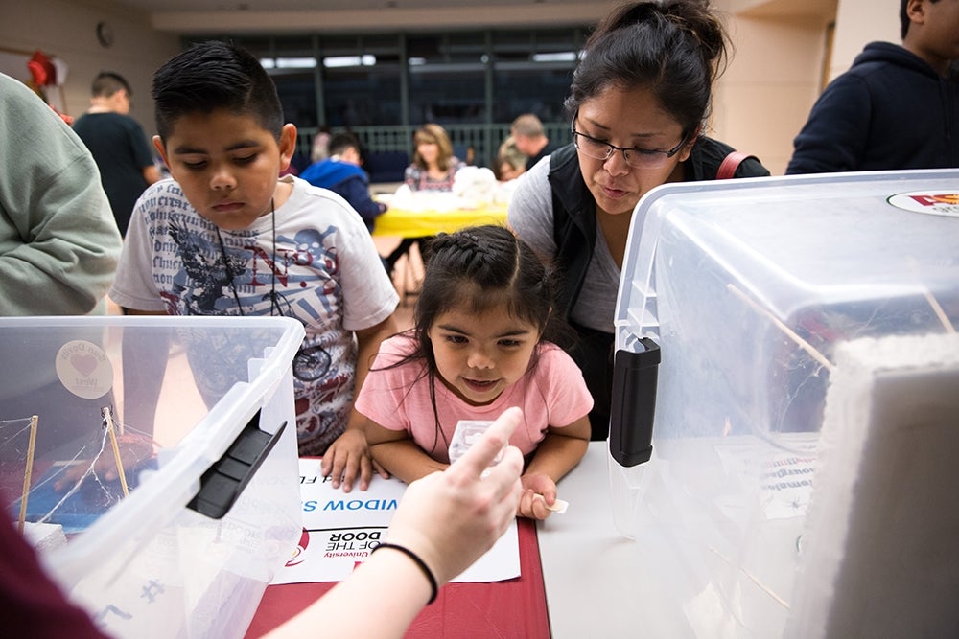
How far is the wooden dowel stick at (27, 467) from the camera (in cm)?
67.6
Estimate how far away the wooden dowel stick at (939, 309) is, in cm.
37.1
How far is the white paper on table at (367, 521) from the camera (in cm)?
74.7
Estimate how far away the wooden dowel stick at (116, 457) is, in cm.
69.9
